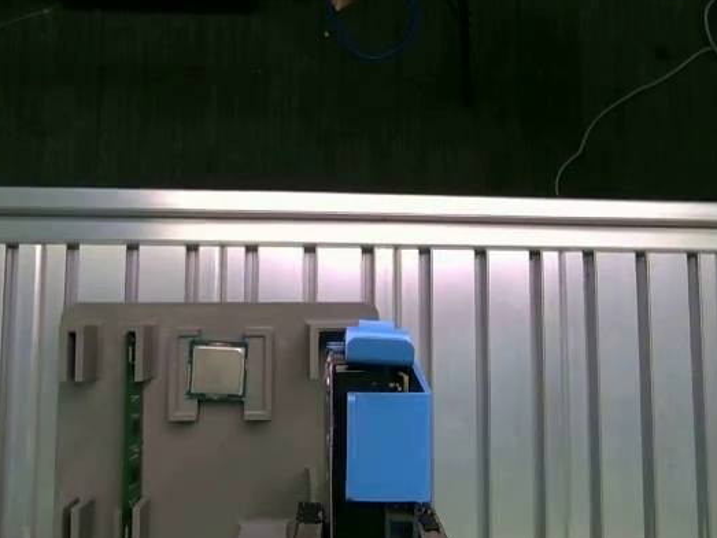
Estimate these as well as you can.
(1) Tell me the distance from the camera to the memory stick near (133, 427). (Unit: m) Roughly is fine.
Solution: 0.32 m from the camera.
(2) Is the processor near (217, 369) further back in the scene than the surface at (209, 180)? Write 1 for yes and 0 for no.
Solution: 0
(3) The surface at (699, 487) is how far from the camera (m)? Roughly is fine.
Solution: Roughly 0.38 m from the viewpoint.
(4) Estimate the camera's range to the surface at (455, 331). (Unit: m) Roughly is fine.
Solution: Maybe 0.37 m.
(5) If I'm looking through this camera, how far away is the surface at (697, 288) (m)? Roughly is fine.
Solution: Looks like 0.40 m.
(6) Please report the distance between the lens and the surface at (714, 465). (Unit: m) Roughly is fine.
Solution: It's about 0.38 m away.
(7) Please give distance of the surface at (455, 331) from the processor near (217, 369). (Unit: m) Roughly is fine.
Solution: approx 0.16 m
